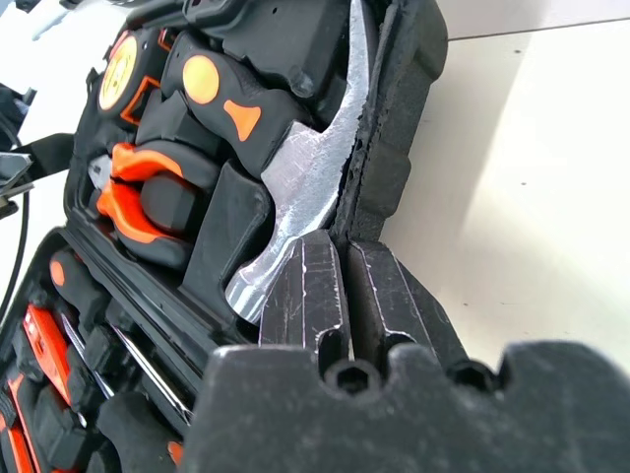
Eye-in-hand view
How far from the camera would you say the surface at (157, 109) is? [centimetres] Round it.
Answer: The depth is 19 cm.
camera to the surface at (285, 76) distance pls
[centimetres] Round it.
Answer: Looks like 13 cm.
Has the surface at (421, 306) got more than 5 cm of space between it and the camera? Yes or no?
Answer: yes
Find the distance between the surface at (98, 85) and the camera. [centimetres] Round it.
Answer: Its depth is about 25 cm.
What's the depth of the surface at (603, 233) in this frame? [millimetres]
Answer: Roughly 95 mm.
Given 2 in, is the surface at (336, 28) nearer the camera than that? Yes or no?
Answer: no
